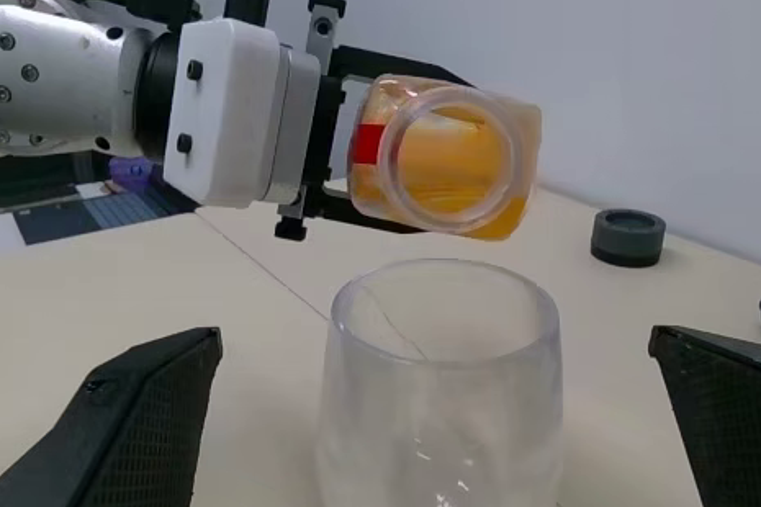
range to the bottle: 0.187 m
the bottle grip opening: 0.056 m
